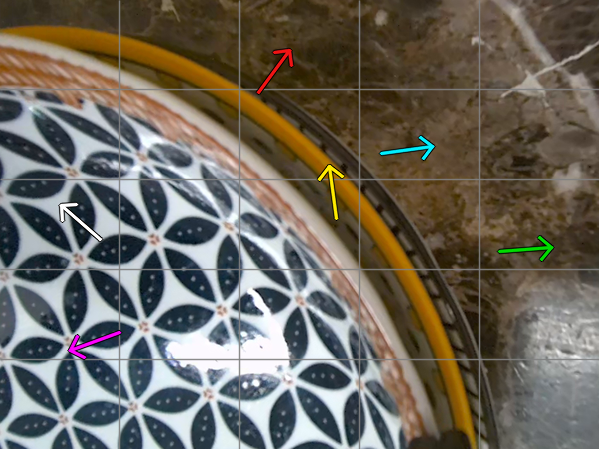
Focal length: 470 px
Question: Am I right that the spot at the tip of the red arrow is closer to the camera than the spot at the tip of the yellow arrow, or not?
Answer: No.

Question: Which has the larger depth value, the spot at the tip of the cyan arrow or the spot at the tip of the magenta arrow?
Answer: The spot at the tip of the magenta arrow.

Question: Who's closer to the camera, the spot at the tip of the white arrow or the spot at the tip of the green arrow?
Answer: The spot at the tip of the green arrow.

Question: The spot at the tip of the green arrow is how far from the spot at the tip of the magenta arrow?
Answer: 149 millimetres.

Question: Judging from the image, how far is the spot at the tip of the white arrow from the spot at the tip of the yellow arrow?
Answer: 94 millimetres.

